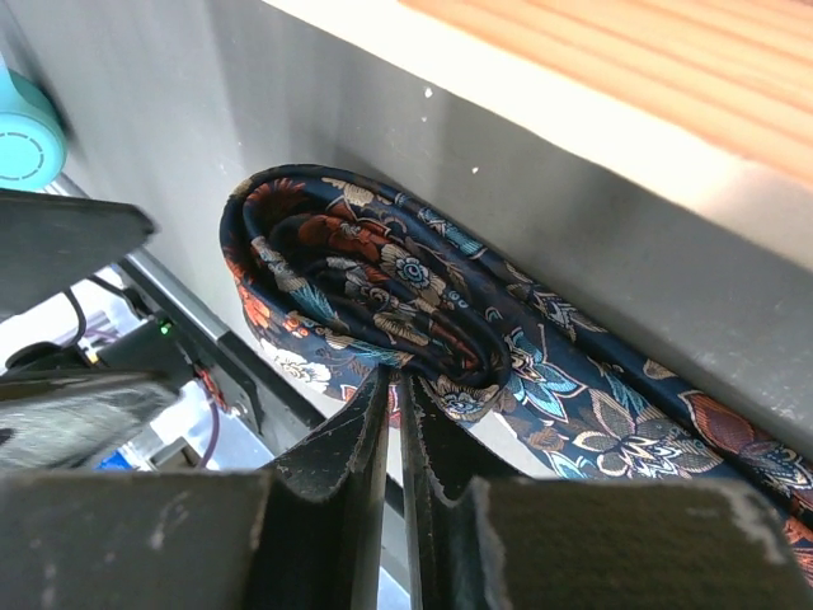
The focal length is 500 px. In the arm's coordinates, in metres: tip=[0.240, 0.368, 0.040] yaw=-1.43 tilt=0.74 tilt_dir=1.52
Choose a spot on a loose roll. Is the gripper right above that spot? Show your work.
Loose roll: pixel (369, 287)
Going straight down, the gripper lands at: (452, 327)
Gap right in the picture ≈ -0.016 m
Gap up in the picture ≈ 0.020 m
Picture right, in the arm's axes = (cos(yaw), sin(yaw)) = (cos(-1.43), sin(-1.43)) = (0.140, -0.990)
Picture up, in the arm's axes = (-sin(yaw), cos(yaw)) = (0.990, 0.140)
Move = gap right × picture right + gap up × picture up = -0.016 × (0.140, -0.990) + 0.020 × (0.990, 0.140) = (0.018, 0.019) m
Target = tip + move = (0.240, 0.368) + (0.018, 0.019) = (0.258, 0.387) m
Distance to move = √(0.018² + 0.019²) = 0.026 m
Lined up (within 0.02 m)? 0.026 ≥ 0.02, so no
